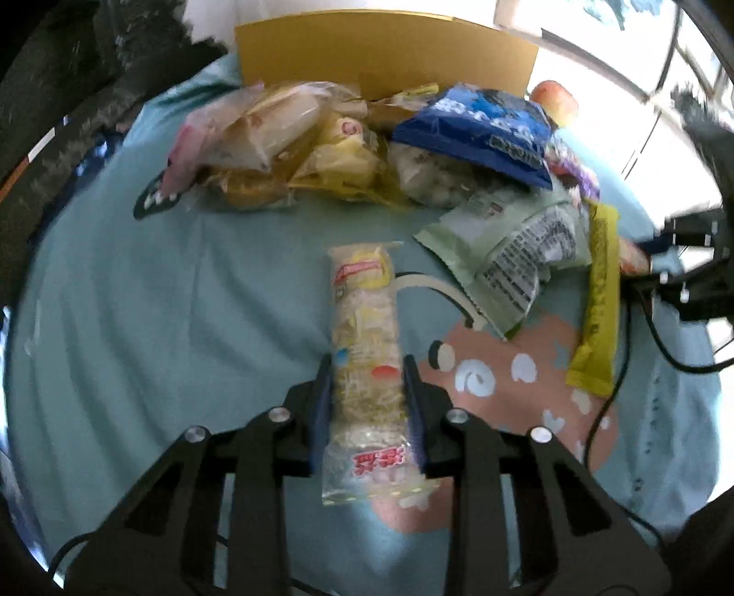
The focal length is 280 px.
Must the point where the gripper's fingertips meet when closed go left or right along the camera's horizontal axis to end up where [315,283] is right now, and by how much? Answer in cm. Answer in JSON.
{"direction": "left", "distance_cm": 2.6}

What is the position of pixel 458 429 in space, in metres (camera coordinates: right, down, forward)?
(0.026, 0.039, 0.071)

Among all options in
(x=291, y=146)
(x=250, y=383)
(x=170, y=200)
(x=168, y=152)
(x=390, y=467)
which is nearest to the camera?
(x=390, y=467)

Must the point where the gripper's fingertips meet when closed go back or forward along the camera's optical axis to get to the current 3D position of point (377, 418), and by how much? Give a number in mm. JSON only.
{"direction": "back", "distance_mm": 34}

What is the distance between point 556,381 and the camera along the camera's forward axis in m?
0.12

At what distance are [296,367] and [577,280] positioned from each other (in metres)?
0.18

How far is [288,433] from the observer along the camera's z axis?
7.3 centimetres

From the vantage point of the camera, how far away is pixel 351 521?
8.7 cm

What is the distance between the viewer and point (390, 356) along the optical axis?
110 mm

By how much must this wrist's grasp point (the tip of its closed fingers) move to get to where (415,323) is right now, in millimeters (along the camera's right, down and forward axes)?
(24, -20, 6)

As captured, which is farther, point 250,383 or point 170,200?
point 170,200

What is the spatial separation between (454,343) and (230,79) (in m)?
0.43

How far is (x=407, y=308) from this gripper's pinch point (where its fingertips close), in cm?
3.6

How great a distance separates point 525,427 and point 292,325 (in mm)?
124

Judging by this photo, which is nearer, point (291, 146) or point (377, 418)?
point (377, 418)

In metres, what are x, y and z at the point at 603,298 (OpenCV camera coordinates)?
(0.146, 0.003, 0.129)

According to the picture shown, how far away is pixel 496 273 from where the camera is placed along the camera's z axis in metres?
0.13

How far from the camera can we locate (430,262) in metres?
0.16

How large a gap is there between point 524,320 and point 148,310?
219mm

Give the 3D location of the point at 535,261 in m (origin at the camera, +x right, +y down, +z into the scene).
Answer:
(0.084, -0.016, 0.123)

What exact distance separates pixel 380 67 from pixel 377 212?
0.17 m

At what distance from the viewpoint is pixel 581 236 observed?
130 millimetres

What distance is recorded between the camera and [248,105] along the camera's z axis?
0.18m

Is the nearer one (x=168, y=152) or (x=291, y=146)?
(x=291, y=146)

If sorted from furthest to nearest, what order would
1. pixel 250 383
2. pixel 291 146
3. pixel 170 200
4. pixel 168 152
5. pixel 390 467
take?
pixel 168 152, pixel 170 200, pixel 291 146, pixel 250 383, pixel 390 467

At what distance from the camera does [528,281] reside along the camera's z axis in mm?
125
